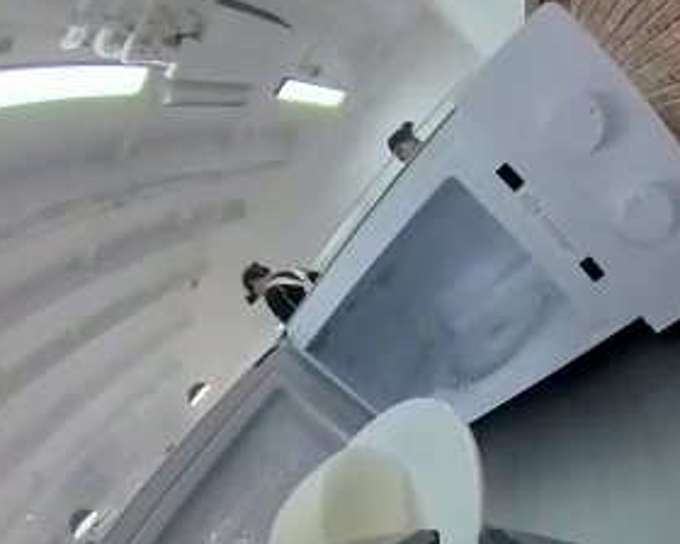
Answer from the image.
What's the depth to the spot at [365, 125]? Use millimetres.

4786 millimetres

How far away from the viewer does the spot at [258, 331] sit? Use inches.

211 inches

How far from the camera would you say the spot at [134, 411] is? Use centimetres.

512 centimetres

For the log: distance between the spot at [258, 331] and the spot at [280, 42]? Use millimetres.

3680 millimetres

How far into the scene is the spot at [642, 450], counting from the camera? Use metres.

0.16 metres

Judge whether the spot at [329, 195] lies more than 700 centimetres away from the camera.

No

